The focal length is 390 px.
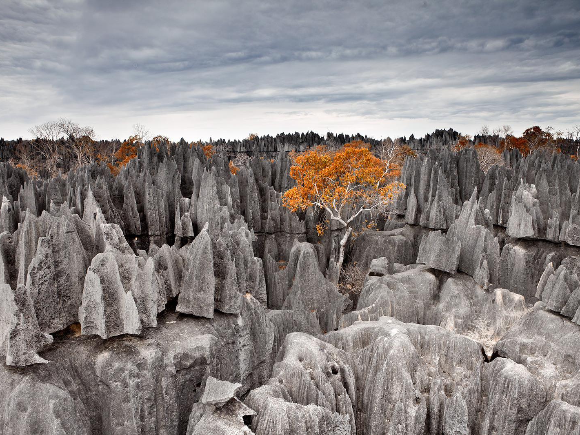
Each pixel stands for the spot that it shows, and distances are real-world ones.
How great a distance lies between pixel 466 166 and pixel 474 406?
95.5ft

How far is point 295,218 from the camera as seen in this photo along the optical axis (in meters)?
29.7

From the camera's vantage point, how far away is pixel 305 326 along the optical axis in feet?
57.9

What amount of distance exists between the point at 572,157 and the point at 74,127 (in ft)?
227

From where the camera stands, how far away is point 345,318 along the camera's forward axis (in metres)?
18.8

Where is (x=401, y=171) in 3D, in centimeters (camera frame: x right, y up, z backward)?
(1156, 483, -4132)

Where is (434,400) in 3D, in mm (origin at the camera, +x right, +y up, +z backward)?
(4503, -5744, -12424)

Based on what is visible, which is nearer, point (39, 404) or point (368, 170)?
point (39, 404)

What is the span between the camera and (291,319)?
17.4m

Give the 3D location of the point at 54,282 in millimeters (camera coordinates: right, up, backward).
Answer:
(-6127, -1681, -10022)

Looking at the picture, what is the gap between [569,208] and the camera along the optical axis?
2591cm

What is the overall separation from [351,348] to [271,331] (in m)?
2.98

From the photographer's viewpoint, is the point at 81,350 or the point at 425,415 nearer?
the point at 81,350

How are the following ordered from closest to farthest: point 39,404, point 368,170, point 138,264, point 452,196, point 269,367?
point 39,404
point 138,264
point 269,367
point 368,170
point 452,196

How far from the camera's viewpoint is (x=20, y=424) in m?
8.24

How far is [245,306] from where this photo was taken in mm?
13204

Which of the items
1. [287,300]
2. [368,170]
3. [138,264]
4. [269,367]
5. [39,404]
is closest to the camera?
[39,404]

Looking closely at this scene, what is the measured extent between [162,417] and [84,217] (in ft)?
37.4

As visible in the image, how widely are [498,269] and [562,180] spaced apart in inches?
431

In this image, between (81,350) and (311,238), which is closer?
(81,350)

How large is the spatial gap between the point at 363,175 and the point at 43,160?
219 feet

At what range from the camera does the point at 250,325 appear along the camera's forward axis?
13302 mm

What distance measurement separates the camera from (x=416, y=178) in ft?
114
